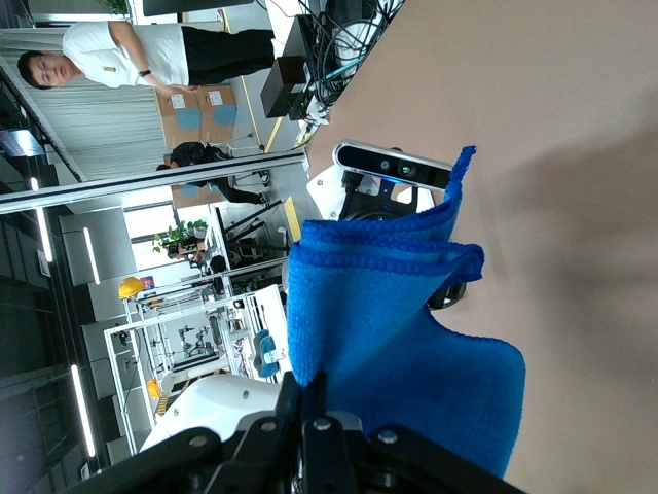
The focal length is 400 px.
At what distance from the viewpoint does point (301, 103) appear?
118.4 centimetres

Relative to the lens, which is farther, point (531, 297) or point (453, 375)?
point (531, 297)

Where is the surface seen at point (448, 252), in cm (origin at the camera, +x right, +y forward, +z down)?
(4.5, 15.3, 0.2)

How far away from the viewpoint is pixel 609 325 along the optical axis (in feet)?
1.646

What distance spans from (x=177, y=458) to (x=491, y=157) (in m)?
0.630

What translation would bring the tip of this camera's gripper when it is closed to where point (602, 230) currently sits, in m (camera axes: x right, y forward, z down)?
(0.345, 0.321, -0.083)

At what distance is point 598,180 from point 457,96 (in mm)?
278

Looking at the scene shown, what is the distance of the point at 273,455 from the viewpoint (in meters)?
0.103

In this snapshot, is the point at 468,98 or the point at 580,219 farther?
the point at 468,98

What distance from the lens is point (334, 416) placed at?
0.133 m

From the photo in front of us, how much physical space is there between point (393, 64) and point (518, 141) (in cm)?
35.3

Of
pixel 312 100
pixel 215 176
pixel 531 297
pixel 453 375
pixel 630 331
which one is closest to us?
pixel 453 375

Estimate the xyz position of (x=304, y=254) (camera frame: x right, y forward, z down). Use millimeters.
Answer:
(-10, 145, 2)

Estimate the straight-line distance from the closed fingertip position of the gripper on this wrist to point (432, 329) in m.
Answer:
0.060

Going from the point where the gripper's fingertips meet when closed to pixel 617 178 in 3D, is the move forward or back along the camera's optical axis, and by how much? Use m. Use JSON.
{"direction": "forward", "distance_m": 0.294}

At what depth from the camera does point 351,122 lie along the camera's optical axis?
1.019 metres

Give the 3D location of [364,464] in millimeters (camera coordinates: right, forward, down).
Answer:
(9, 107, 59)

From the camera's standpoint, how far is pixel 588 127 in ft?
1.559

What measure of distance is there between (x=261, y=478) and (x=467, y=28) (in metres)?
0.692

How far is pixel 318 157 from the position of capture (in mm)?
1273

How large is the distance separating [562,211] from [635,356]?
19.7cm

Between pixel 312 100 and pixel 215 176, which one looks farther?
pixel 215 176

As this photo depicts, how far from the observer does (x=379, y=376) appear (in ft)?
0.531

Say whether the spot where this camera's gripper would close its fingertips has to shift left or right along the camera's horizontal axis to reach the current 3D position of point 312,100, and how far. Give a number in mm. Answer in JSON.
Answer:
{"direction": "left", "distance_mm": 45}

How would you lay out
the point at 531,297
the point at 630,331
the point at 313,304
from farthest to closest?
the point at 531,297
the point at 630,331
the point at 313,304

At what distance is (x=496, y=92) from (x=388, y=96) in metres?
0.299

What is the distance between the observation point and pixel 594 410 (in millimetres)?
542
